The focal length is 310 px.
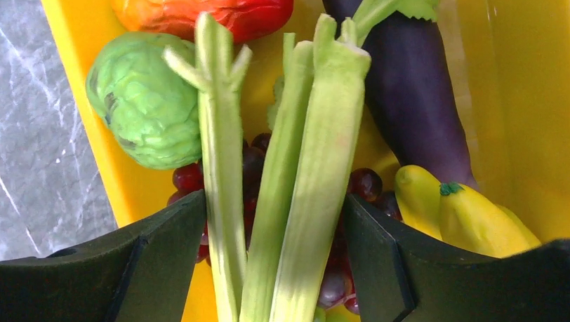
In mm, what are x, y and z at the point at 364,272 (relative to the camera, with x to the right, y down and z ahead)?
(28, 39, 106)

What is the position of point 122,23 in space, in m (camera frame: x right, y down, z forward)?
(-0.097, -0.082, 0.181)

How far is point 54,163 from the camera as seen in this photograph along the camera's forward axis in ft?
0.851

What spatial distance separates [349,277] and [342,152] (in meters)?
0.074

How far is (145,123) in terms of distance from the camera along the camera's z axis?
136mm

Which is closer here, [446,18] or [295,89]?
[295,89]

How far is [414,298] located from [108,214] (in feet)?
0.863

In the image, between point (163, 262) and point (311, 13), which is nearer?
point (163, 262)

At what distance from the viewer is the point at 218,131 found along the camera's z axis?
0.456 ft

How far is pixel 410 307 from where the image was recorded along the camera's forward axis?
0.068 metres

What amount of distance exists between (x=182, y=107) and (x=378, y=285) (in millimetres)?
109

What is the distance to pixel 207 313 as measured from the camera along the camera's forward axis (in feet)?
0.728

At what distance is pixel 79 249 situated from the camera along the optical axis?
0.262 ft

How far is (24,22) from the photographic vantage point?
9.37 inches

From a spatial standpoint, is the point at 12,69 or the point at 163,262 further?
the point at 12,69

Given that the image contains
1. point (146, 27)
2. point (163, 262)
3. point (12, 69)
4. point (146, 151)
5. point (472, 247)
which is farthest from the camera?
point (12, 69)

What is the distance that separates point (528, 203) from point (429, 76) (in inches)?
3.84

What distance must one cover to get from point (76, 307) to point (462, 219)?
4.95 inches

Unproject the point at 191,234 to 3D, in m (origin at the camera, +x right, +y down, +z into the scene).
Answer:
(-0.038, 0.030, 0.125)

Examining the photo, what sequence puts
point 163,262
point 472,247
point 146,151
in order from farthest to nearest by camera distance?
point 146,151, point 472,247, point 163,262

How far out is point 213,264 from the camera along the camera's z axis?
15.0cm

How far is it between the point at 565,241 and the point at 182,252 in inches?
4.32

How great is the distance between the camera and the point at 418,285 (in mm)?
64
